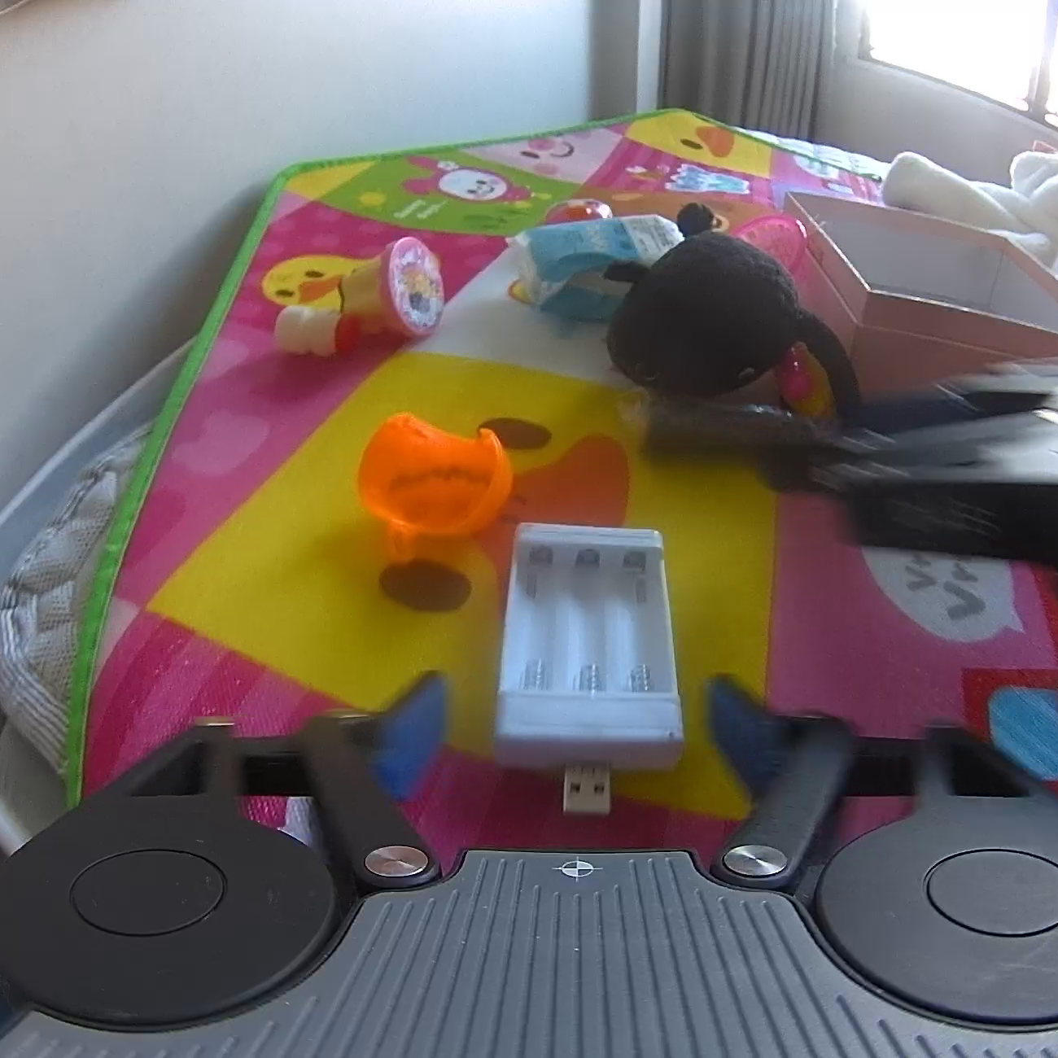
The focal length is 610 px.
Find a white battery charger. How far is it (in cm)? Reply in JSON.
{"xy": [589, 643], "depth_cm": 14.8}
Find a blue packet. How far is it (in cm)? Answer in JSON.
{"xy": [581, 260], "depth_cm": 29.7}
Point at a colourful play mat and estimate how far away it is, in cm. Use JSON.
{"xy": [264, 618], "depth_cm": 17.3}
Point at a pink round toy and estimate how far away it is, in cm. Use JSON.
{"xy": [402, 293], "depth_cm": 28.3}
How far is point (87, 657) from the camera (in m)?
0.154
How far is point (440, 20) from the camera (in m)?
0.544
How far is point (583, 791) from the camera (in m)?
0.131
